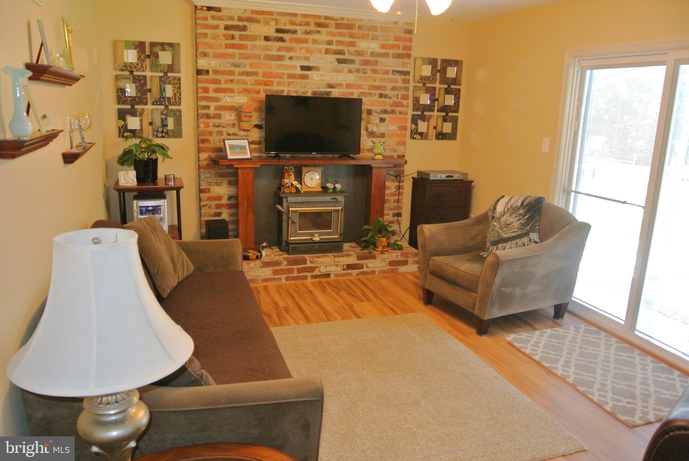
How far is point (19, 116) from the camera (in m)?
1.997
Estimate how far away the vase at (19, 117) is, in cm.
205.0
